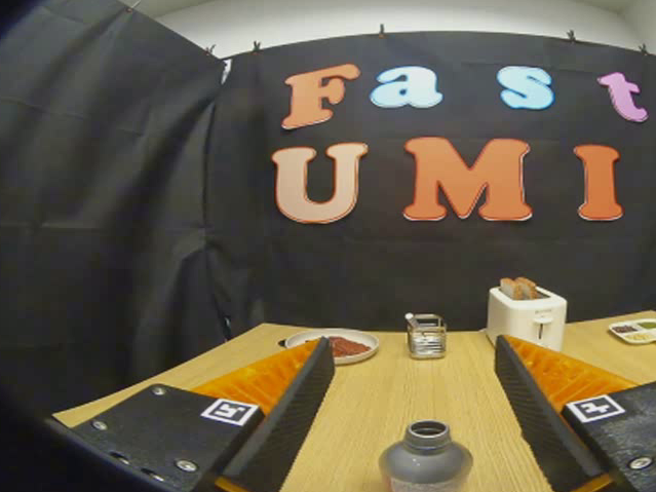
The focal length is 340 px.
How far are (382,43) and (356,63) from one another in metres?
0.13

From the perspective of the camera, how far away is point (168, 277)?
3.516ft

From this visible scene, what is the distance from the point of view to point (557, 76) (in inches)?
32.33

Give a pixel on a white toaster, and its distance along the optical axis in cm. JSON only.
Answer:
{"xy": [527, 315], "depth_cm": 56.7}

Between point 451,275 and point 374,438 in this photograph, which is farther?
point 451,275

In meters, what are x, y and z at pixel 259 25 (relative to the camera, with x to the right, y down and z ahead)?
(-0.466, -1.347, 1.439)

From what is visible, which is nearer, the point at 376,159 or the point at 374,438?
the point at 374,438

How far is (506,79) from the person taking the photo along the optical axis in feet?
2.90

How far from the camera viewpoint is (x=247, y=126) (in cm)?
117.1

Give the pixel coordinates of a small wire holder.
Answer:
(426, 336)

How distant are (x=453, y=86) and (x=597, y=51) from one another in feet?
2.20

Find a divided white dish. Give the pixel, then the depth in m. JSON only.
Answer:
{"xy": [644, 330], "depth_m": 0.554}

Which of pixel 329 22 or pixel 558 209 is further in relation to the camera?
pixel 329 22

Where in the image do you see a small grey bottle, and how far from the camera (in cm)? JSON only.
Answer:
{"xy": [425, 466], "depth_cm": 22.0}

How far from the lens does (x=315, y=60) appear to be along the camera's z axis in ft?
3.58

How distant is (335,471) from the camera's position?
1.086ft

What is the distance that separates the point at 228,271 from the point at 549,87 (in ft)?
4.49

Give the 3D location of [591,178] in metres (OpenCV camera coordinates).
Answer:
(0.817, -0.240, 0.798)

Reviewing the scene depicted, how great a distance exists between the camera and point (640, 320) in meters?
0.63

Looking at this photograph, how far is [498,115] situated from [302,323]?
103.9cm

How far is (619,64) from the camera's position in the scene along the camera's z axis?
720 millimetres

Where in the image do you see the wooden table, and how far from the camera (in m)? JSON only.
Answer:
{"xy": [395, 396], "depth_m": 0.550}
